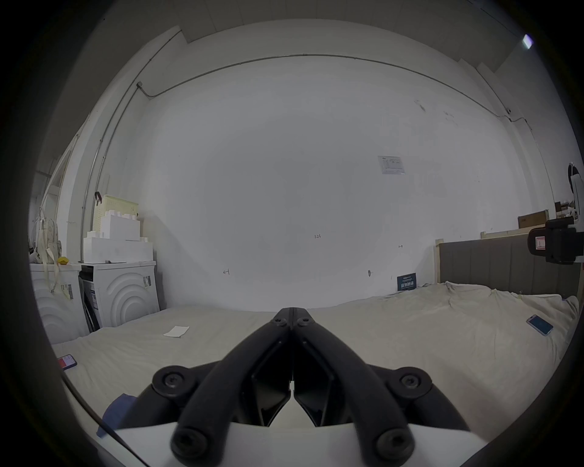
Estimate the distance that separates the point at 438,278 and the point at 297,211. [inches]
46.8
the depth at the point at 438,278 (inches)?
37.9
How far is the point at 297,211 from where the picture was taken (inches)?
44.9
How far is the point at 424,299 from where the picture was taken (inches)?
29.2
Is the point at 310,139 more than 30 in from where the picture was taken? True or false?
True.
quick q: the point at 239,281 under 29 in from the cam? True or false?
False.
